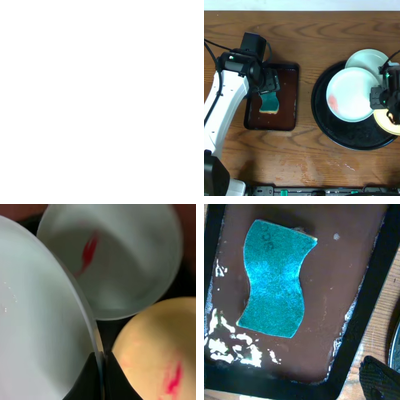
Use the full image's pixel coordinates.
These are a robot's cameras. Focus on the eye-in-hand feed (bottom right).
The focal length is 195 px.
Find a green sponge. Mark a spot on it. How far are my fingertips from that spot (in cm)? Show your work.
Where the fingertips would meet: pixel (281, 365), depth ≈ 9.5 cm
Green sponge: pixel (272, 278), depth ≈ 20.3 cm
Forward = object depth − fingertip depth = 20.3 − 9.5 = 10.8 cm
Right of the fingertips ≈ -1.0 cm
Down from the fingertips ≈ -5.2 cm
Total distance = √(forward² + right² + down²) = √(10.8² + (-1.0)² + (-5.2)²) = 12.0 cm
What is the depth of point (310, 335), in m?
0.251
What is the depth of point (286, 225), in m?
0.215
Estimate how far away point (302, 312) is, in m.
0.221
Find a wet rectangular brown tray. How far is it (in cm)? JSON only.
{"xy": [204, 278], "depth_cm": 20.5}
